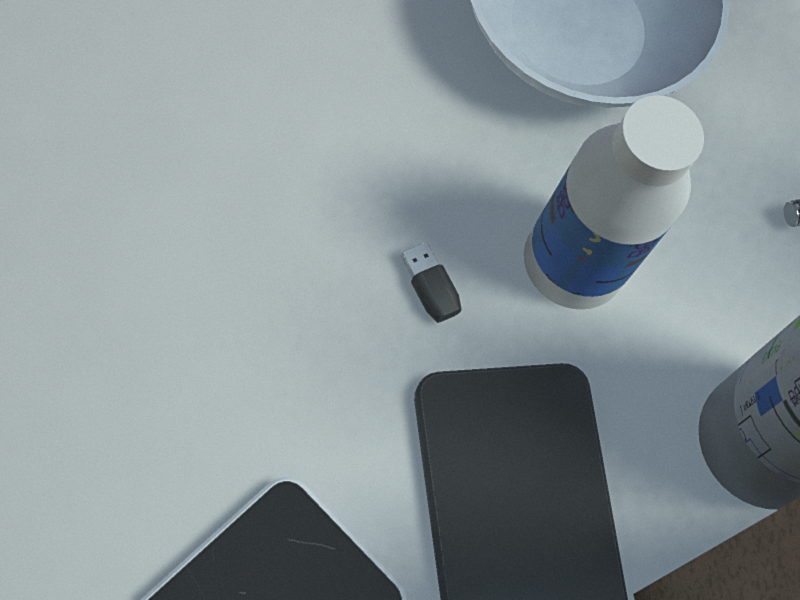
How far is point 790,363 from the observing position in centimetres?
51.0

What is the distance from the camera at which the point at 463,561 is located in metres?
0.551

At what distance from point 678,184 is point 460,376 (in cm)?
12.0

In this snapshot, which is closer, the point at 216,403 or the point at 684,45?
the point at 216,403

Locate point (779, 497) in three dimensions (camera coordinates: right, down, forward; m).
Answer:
(0.151, 0.079, 0.571)

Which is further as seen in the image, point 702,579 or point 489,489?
point 489,489

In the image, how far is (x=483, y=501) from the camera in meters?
0.561

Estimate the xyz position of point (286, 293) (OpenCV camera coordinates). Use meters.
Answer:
(-0.047, -0.003, 0.589)

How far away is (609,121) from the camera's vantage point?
645mm

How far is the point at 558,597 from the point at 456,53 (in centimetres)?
24.7

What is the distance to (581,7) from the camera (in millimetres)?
660

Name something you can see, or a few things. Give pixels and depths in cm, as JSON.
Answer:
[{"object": "USB stick", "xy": [431, 283], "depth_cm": 59.0}]

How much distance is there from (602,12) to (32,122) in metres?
0.261

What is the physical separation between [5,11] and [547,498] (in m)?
0.309

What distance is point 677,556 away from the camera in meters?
0.574

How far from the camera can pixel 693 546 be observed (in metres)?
0.577

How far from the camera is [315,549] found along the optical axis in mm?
544

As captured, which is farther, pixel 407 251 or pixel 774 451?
pixel 407 251
